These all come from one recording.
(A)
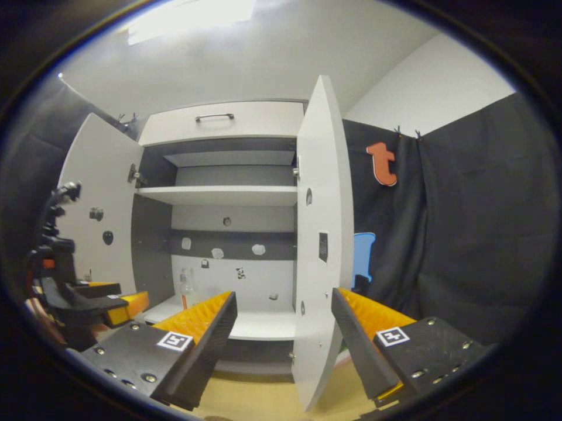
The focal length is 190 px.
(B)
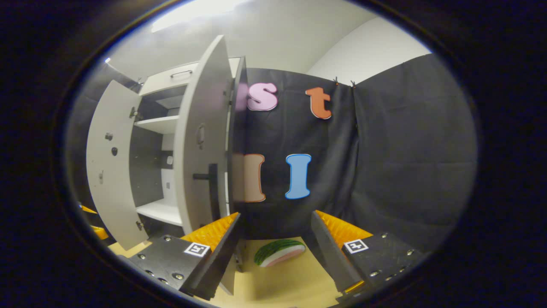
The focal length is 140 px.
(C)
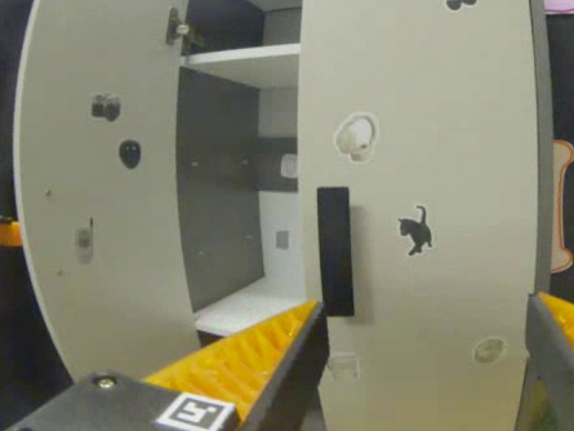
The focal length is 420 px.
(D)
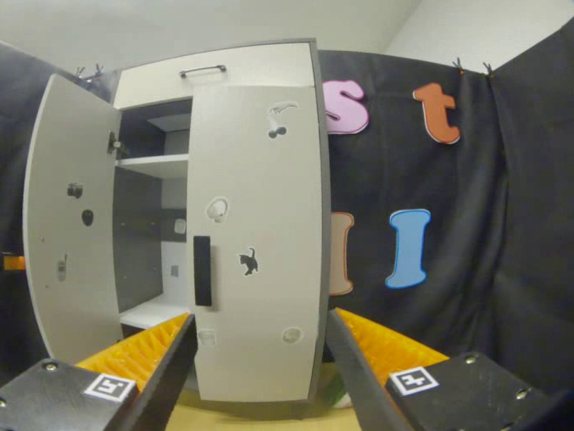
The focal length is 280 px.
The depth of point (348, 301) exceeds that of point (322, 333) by 36.4 centimeters.
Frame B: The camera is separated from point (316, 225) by 12.2 centimeters.
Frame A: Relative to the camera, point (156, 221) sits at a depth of 53.4 centimeters.
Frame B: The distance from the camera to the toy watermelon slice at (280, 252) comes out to 54.2 centimeters.
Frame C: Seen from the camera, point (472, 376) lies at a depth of 45.1 centimeters.
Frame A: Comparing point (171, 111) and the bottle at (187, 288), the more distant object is the bottle at (187, 288).
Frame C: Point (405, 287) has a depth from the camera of 46.1 centimeters.
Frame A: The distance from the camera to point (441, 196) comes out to 76.2 centimeters.
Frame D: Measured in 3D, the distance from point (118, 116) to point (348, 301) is 93.1 centimeters.
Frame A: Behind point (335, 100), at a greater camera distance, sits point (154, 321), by 18.3 centimeters.
